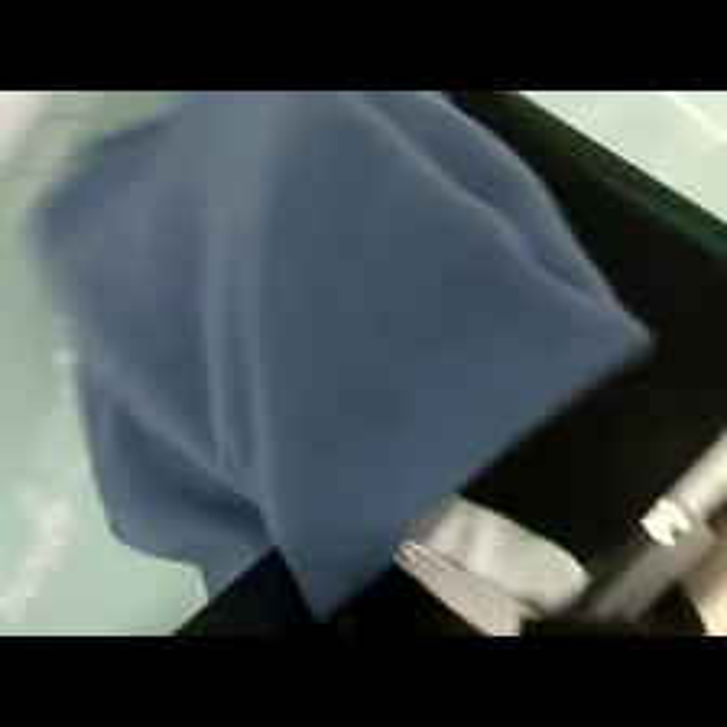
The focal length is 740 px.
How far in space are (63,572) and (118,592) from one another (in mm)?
41

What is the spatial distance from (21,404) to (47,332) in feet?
0.175

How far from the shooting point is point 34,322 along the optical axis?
481 mm

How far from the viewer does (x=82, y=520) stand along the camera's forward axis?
20.42 inches

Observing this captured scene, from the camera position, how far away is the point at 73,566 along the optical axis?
52.9 cm

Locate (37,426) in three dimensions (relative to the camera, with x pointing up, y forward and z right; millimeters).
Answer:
(-15, 500, -187)

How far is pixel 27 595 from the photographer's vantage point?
1.763ft

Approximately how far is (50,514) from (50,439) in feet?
0.181

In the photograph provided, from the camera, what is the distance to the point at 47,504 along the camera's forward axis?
1.692 feet

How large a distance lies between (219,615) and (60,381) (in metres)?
0.389

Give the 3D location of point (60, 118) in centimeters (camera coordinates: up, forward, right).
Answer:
(17.1, 44.6, -15.3)

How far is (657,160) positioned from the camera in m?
0.426

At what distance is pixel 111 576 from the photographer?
0.531m

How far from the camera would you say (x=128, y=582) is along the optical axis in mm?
532

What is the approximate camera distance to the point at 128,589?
53.4 centimetres

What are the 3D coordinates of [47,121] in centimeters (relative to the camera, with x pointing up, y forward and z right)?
(16.9, 44.7, -16.1)
